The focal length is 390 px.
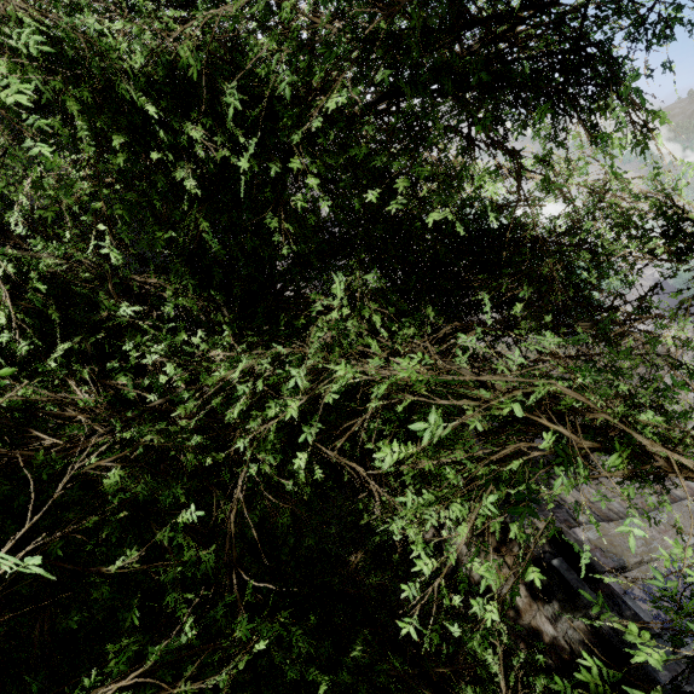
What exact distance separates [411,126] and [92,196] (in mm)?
4281

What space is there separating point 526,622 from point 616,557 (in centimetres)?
836

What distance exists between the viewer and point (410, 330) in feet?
12.2

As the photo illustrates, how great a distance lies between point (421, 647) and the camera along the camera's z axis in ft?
14.0

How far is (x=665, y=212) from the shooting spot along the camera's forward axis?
417 cm

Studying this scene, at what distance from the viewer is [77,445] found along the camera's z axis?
2.82 metres

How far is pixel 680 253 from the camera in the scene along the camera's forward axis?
13.8 ft

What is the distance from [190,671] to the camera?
1614mm

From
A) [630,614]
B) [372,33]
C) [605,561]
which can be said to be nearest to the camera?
[372,33]

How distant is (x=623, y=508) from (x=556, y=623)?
38.9 ft

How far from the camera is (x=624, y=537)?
39.3ft

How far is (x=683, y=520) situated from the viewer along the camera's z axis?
13.6m

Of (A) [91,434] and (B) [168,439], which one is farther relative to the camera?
(A) [91,434]

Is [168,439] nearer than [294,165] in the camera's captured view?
No

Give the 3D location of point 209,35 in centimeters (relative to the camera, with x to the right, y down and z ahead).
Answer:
(-77, -173, 212)

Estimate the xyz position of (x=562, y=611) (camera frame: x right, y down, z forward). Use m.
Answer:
(2.56, 3.14, 4.68)

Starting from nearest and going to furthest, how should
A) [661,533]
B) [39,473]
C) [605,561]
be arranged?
1. [39,473]
2. [605,561]
3. [661,533]

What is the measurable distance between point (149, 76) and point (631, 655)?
21.5ft

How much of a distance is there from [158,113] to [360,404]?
292 cm

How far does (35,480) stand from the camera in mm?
2484

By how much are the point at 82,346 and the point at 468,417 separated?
3.86 m

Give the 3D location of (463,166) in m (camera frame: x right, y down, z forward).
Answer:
(0.62, -0.97, 2.07)

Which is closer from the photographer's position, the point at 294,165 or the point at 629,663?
the point at 294,165
